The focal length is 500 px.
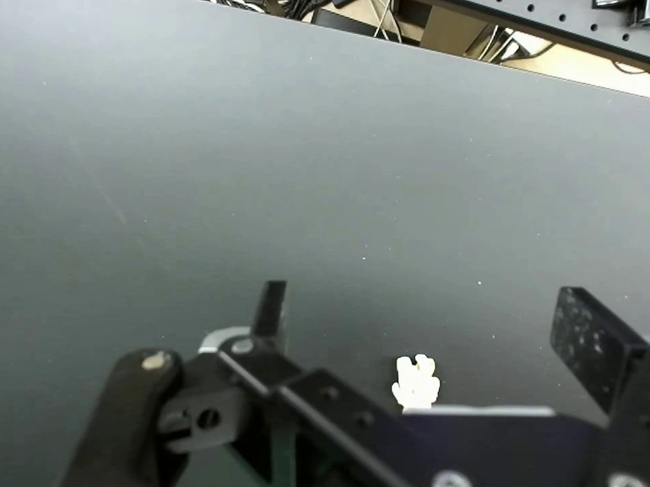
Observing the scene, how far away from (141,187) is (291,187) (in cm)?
16.3

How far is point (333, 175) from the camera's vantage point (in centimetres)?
51.1

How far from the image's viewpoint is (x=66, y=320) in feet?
1.877

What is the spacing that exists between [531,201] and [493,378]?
19.0 cm

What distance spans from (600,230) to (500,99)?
0.164 m

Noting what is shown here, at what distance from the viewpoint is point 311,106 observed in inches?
19.77

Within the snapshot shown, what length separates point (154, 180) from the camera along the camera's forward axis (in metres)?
0.533

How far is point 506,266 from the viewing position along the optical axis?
0.506 meters

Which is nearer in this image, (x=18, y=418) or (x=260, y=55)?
(x=260, y=55)

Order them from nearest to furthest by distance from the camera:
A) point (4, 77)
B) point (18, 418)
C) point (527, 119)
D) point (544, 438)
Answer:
1. point (544, 438)
2. point (527, 119)
3. point (4, 77)
4. point (18, 418)

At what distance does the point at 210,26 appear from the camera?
0.499 meters

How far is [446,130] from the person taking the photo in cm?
49.1

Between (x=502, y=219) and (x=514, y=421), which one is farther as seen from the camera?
(x=502, y=219)

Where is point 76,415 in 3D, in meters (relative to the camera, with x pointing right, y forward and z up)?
(-0.295, 0.591, -0.204)

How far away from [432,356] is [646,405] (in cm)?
45.3

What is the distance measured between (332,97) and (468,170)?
155mm

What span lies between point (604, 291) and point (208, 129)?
17.24 inches

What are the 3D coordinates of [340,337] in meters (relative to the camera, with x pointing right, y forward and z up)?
(0.017, 0.537, -0.102)

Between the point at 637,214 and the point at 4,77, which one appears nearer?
the point at 637,214

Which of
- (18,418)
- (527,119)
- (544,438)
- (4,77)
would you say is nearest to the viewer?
(544,438)

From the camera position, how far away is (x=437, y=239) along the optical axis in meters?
0.509

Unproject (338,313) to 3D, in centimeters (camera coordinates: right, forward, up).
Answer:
(1.5, 53.2, -7.5)

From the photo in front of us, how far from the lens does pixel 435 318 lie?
52.2 centimetres
